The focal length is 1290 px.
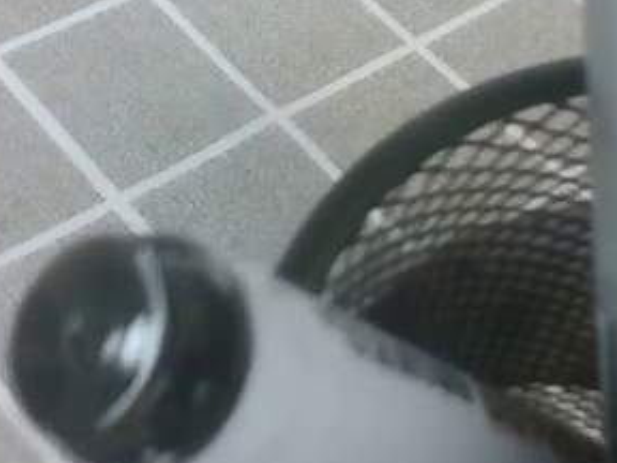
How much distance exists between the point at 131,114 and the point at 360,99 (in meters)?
0.048

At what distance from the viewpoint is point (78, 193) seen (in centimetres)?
25.6

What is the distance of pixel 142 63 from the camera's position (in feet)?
0.918

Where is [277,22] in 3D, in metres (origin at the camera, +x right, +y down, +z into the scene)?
(-0.007, -0.047, 0.290)

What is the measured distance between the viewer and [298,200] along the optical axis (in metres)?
0.258

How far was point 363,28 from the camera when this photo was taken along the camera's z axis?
0.290m

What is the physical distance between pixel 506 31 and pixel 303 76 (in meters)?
0.049

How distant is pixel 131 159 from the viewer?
10.32 inches

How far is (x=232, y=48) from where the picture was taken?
0.931 ft

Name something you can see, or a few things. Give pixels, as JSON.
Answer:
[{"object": "black end cap", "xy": [136, 354]}]

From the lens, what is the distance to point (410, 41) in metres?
0.288

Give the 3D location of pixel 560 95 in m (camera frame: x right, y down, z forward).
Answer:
(0.030, -0.017, 0.155)

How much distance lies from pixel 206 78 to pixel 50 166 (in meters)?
0.040

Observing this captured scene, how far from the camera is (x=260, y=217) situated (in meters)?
0.255

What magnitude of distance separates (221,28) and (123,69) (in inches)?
0.97
